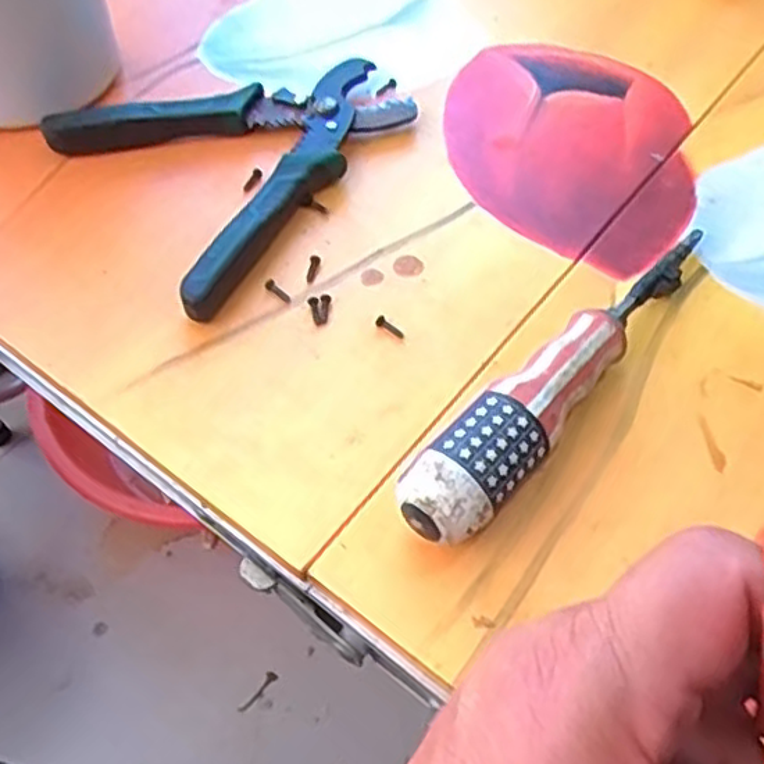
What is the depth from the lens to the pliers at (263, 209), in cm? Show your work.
Edges: (187, 317), (412, 98)
Actual size parallel to the image plane: about 14.5 cm
Size in the image = sqrt((412 - 187)^2 + (317 - 98)^2) = 314 px
Focal length: about 820 px
Depth = focal length * actual size / size in the image = 820 * 14.5 / 314 = 37.9 cm
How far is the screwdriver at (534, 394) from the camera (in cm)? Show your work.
Edges: (410, 528), (702, 236)
Actual size parallel to the image plane: about 15.4 cm
Size in the image = sqrt((702 - 410)^2 + (528 - 236)^2) = 413 px
Depth = focal length * actual size / size in the image = 820 * 15.4 / 413 = 30.6 cm
